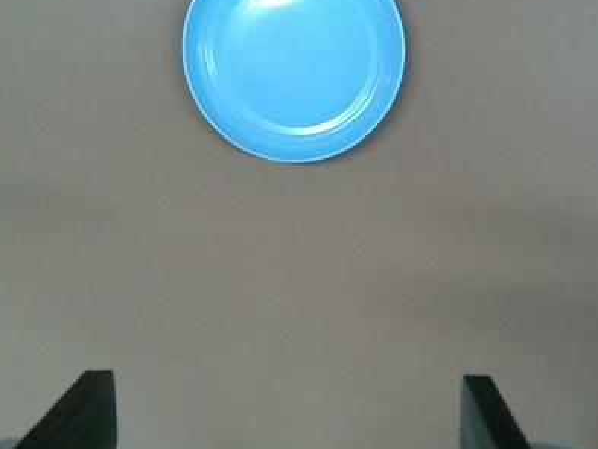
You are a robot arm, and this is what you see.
Query: Compare the depth of pixel column 47, row 306 and pixel column 308, row 130; which is closer to the camera? Return JSON.
Result: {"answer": "pixel column 308, row 130"}
Query: Find the distance between pixel column 524, row 107 and the camera. In m, please. Return JSON.
Result: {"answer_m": 0.527}
Query: Of the two, pixel column 212, row 378 and pixel column 236, row 101, which is closest to the camera? Return JSON.
Result: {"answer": "pixel column 236, row 101"}
Query: Along the viewing direction, how far away is pixel column 372, row 192? In m, please. Return JSON.
Result: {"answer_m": 0.567}
Query: What is the depth value of pixel column 107, row 256? In m, please. Return JSON.
Result: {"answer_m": 0.616}
